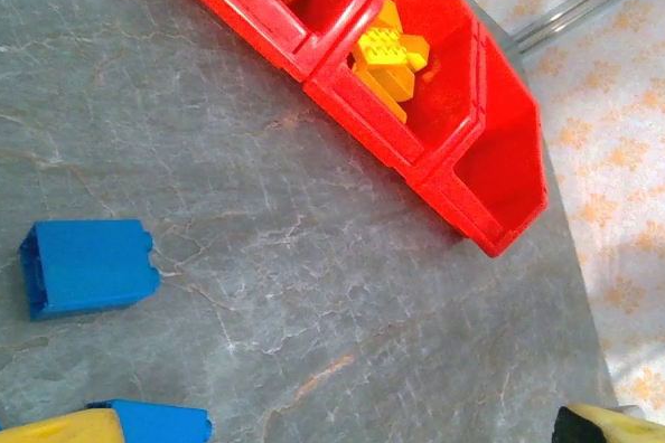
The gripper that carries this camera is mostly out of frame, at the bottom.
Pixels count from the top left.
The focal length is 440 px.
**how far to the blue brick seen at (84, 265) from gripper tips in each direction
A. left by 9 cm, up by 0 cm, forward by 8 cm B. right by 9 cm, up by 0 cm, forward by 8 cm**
A

